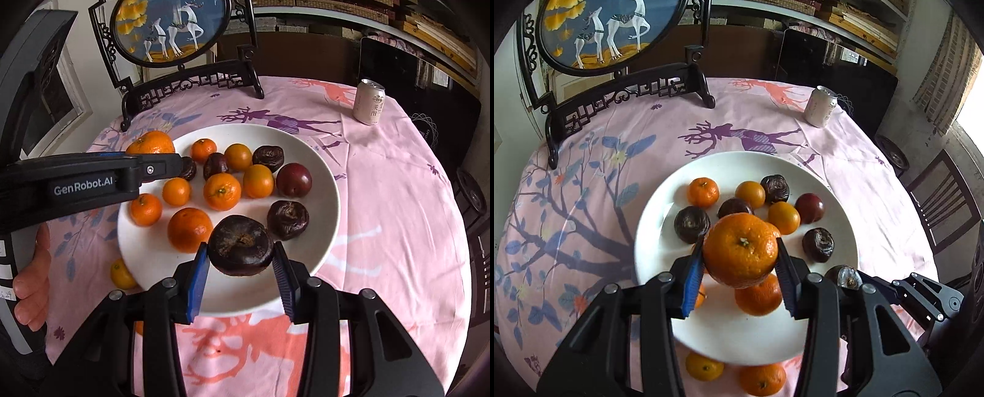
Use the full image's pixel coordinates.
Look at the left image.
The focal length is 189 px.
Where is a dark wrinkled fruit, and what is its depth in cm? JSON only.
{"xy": [241, 244], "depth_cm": 10.8}
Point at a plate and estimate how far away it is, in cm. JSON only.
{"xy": [321, 181], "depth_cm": 19.8}
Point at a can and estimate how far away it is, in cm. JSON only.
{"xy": [369, 102], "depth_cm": 27.2}
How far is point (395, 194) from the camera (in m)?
0.199
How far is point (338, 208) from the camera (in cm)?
16.6
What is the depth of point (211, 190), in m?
0.190
